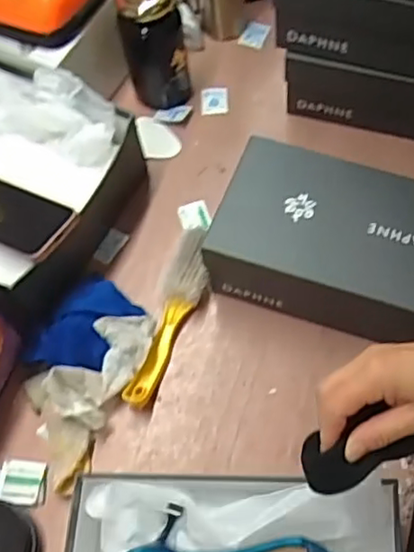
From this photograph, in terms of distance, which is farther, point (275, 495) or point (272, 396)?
point (272, 396)

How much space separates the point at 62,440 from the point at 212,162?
1.319ft

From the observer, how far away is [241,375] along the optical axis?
0.690 m

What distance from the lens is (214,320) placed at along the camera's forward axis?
0.734m

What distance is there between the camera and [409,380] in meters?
0.408

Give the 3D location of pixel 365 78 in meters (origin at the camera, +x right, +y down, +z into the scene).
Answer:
(0.199, -0.239, 0.799)

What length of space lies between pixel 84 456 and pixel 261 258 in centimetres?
27.7

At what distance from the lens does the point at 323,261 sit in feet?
2.125

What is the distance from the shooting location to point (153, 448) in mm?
660

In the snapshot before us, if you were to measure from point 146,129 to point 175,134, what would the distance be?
40mm

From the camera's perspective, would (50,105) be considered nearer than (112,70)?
Yes

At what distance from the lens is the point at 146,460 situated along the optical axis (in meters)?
0.654

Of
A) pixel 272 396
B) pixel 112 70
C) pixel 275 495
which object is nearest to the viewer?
pixel 275 495

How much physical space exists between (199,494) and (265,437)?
0.104m

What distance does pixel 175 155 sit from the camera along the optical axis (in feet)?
2.806

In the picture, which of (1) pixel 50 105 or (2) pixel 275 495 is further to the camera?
(1) pixel 50 105

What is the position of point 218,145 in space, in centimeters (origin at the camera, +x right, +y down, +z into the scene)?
(1.9, -16.7, 86.5)

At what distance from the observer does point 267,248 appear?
2.184 ft

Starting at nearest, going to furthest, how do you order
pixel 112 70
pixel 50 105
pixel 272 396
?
pixel 272 396
pixel 50 105
pixel 112 70

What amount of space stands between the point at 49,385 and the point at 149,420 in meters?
0.110

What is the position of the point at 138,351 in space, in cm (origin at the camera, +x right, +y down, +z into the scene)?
(-7.4, 8.4, 69.2)

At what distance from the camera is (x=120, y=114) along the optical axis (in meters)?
0.772

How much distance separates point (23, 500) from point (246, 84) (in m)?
0.601
